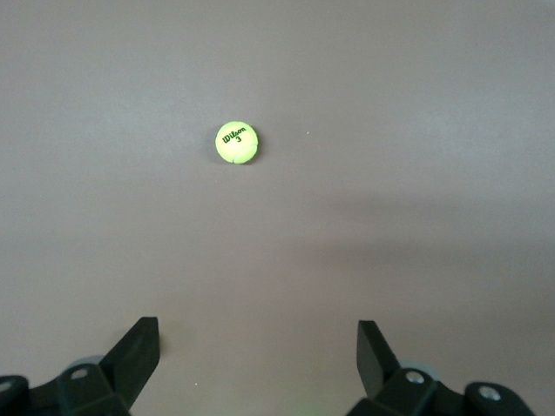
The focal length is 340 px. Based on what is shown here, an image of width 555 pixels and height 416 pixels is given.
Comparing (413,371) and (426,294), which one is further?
(426,294)

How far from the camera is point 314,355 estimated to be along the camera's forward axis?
65.5 cm

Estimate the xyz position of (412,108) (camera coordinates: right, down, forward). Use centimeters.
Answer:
(23.7, -17.5, 58.9)

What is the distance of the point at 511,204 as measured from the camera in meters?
0.61

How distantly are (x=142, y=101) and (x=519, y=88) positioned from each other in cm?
65.8

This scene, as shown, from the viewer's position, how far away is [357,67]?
580 millimetres

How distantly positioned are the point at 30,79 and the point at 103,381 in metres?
0.67

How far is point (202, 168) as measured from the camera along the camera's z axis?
0.60m

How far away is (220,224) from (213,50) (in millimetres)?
302

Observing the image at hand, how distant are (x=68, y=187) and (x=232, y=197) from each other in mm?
297

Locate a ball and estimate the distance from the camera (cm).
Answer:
(235, 143), 53.6 cm

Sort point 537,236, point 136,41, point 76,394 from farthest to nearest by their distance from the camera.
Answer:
point 537,236 → point 136,41 → point 76,394

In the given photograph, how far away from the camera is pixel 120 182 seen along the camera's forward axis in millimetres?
608

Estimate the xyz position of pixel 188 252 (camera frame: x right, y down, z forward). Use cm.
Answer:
(-16.5, 8.3, 62.6)

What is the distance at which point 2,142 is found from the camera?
1.960 feet

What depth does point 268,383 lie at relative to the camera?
0.66 meters

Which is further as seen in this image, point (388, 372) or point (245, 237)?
point (245, 237)

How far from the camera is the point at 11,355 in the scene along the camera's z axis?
65.5cm
